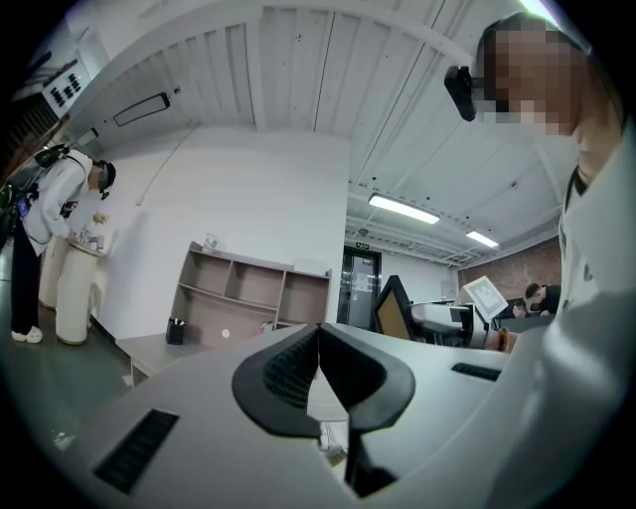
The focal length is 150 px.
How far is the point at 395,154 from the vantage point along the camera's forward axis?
1.535 meters

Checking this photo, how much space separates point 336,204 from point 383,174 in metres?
1.275

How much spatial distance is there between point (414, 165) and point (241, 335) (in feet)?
8.235

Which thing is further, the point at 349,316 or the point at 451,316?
the point at 349,316

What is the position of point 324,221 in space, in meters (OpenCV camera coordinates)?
(0.055, -0.229, 1.078)

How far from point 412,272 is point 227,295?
4.555m

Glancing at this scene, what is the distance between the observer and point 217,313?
785mm

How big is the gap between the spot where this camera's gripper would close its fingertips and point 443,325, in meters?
0.152

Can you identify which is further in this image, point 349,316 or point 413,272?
point 413,272

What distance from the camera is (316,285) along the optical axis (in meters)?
0.926

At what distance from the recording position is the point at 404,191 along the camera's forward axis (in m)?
2.054

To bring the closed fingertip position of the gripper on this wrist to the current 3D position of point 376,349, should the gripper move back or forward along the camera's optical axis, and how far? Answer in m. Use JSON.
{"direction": "back", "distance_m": 0.043}

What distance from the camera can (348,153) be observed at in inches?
54.33

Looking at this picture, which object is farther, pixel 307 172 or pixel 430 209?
pixel 430 209

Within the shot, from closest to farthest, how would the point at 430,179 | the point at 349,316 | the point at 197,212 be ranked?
the point at 197,212
the point at 430,179
the point at 349,316

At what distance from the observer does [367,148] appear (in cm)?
155.1

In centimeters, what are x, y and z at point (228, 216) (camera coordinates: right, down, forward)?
(-64.5, -26.5, 98.4)

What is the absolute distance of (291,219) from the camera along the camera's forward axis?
1.045 metres

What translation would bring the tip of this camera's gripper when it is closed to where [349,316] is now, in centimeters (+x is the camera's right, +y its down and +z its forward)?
(78.0, 150.8, 333.8)

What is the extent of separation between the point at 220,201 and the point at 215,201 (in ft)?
0.145

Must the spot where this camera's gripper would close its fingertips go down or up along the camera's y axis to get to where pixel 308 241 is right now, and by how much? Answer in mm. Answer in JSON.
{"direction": "up", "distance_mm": 132}

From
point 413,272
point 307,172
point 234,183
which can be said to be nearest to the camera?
point 234,183

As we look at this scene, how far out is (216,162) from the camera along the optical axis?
44.41 inches

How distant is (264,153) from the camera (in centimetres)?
122.5

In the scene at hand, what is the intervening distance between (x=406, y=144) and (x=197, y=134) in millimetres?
2500

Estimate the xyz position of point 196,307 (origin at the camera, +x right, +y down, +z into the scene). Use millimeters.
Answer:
(-763, 350, 770)

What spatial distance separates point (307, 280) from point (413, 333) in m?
0.800
